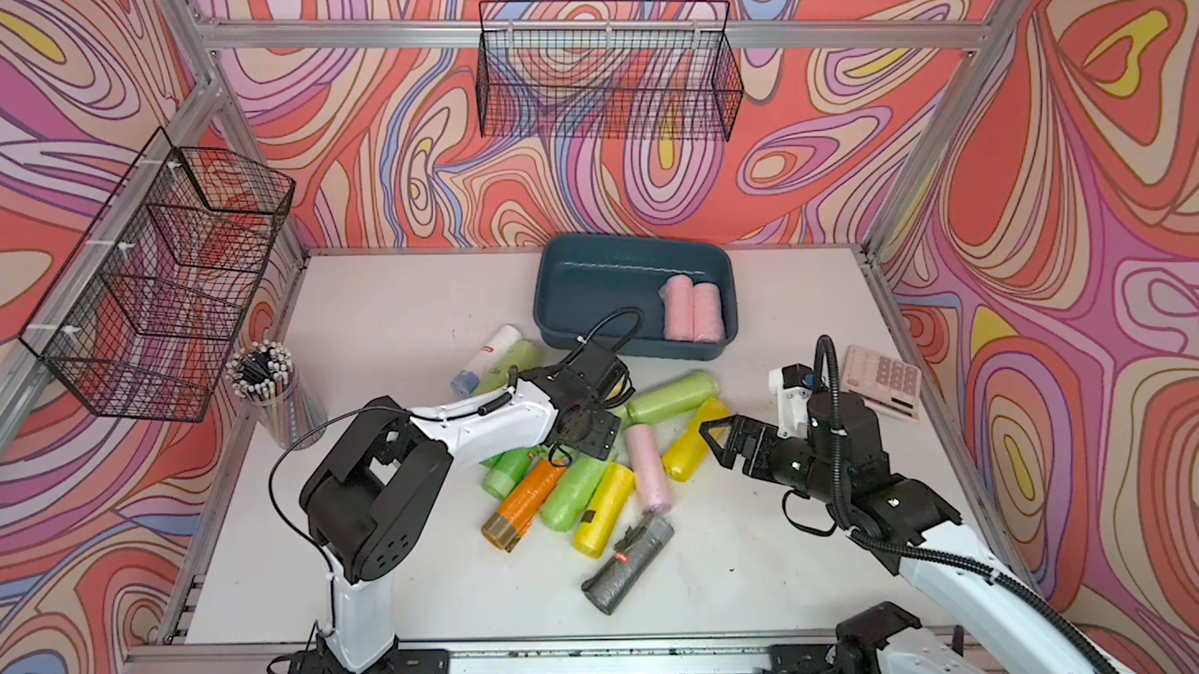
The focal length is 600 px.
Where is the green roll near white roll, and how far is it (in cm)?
(520, 354), 100.0 cm
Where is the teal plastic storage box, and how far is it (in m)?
(574, 272), 1.182 m
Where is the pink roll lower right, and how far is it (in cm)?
(707, 322), 106.6 cm
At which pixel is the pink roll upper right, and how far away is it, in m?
(677, 294), 1.096 m
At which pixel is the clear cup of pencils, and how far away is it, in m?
(264, 372), 0.871 m
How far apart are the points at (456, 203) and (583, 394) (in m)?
0.585
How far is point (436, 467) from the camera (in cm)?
48.1
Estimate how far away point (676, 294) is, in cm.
109.7
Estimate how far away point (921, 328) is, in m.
1.115
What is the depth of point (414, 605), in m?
0.868
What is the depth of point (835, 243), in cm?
126.3
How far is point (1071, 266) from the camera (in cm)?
78.3
